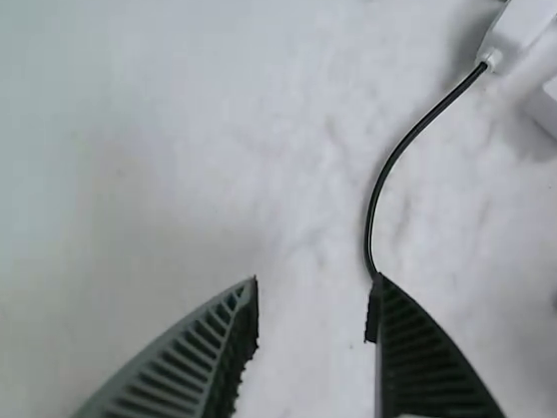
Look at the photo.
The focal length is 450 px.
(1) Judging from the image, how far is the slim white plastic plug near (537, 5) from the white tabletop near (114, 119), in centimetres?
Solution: approximately 21.1 cm
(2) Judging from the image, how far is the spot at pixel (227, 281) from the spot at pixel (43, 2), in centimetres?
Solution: approximately 21.6 cm
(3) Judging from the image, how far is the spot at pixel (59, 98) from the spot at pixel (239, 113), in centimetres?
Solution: approximately 10.5 cm
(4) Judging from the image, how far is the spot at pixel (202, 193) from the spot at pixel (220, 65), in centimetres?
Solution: approximately 7.4 cm
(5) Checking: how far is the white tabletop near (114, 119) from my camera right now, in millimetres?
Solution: approximately 245 mm
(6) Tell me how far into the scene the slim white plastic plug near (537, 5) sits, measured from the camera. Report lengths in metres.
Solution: approximately 0.194 m
